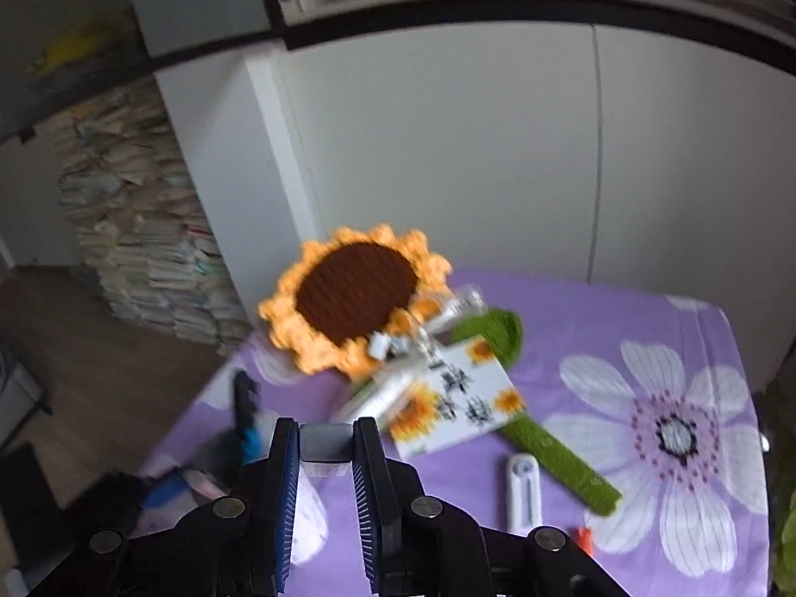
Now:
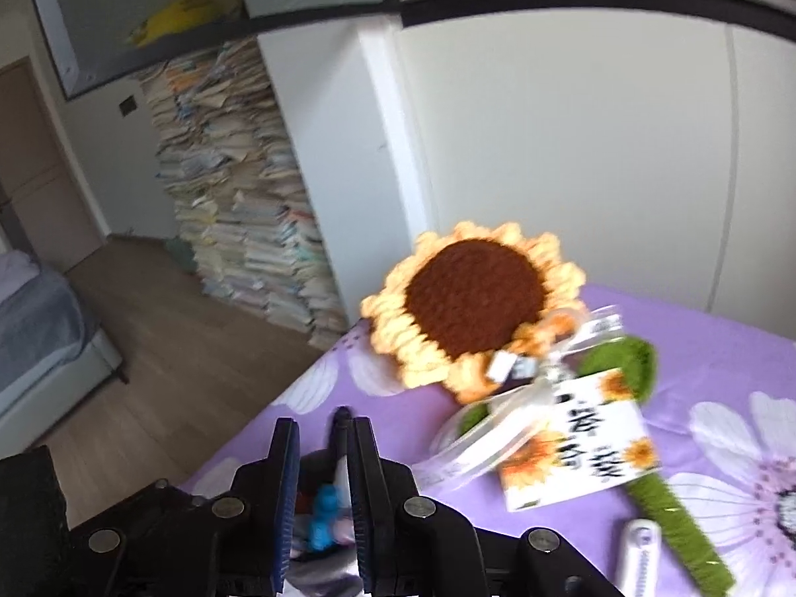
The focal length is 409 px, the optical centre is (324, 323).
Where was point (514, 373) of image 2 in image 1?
[391, 350]
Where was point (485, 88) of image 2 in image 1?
[362, 102]
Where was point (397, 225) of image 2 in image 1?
[287, 234]
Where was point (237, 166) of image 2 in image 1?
[136, 189]
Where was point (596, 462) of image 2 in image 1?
[470, 413]
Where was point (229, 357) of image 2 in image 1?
[145, 376]
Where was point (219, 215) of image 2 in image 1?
[121, 238]
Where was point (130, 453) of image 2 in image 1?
[65, 481]
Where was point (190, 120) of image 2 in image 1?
[89, 147]
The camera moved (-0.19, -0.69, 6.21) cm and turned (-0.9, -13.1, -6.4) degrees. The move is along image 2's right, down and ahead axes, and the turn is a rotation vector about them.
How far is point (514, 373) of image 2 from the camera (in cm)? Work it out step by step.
Same point in image 1: (391, 350)
Lens distortion: too large to triangulate
Depth ≈ 27.3 cm
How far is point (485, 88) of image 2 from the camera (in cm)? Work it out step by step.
Same point in image 1: (362, 102)
Lens distortion: too large to triangulate
Depth ≈ 49.4 cm
